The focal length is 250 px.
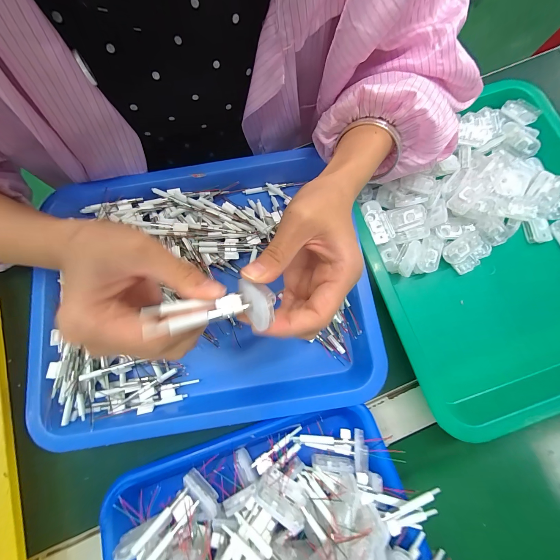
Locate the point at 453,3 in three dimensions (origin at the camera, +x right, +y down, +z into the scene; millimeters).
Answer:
(146, -233, 214)

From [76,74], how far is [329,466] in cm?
35.8

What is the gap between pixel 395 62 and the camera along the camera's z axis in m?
0.221

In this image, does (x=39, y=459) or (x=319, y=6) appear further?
(x=39, y=459)

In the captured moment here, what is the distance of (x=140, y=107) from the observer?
0.218 m

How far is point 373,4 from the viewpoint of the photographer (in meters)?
0.185

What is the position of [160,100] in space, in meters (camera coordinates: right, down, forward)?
(-0.103, -0.155, 0.219)

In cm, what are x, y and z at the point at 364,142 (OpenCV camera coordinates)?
(6.9, -11.2, 20.7)

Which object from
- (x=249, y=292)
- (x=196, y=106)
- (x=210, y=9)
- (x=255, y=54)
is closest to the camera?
(x=249, y=292)

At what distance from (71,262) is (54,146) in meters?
0.149

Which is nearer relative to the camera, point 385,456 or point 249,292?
point 249,292

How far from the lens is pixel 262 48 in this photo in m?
0.202

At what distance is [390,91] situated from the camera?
19.4 cm

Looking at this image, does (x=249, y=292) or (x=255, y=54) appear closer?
(x=249, y=292)

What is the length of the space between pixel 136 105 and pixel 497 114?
0.387m

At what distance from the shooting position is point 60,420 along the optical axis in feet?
0.772

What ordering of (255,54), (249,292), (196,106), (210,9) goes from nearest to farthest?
(249,292), (210,9), (255,54), (196,106)

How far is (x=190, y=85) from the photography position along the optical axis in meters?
0.215

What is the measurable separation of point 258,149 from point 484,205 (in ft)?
0.816

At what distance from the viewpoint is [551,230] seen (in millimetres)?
282

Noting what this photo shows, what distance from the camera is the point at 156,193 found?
0.918 ft

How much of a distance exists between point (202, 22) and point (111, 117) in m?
0.101

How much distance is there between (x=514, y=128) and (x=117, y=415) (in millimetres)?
530
